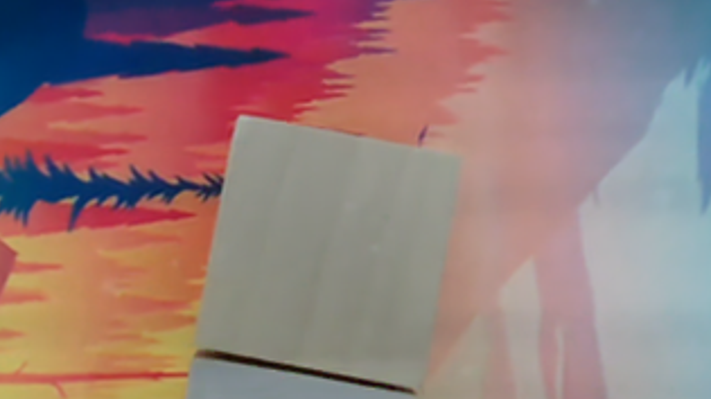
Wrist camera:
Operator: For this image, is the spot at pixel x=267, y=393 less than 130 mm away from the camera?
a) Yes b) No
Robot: b
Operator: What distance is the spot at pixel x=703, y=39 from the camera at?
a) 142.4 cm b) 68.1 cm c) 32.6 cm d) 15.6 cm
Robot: c
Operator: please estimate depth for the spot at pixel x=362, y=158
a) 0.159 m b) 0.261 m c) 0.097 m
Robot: b
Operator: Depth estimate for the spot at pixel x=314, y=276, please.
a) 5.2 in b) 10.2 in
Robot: b
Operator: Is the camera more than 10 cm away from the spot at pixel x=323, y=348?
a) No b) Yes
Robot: b
